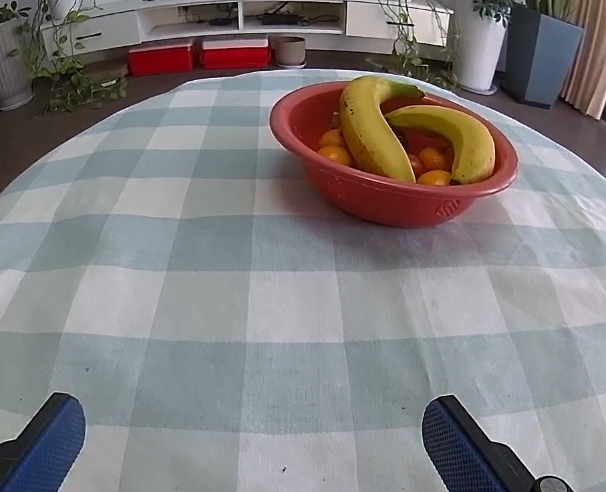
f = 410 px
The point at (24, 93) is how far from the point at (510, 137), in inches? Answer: roughly 94.6 in
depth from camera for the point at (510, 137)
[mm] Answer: Around 458 mm.
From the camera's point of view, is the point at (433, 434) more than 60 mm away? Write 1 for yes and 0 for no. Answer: 1
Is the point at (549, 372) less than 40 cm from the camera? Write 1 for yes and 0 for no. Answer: 1
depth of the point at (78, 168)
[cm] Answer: 34.5 cm.
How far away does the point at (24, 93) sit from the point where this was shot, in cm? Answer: I'd estimate 184.1 cm.
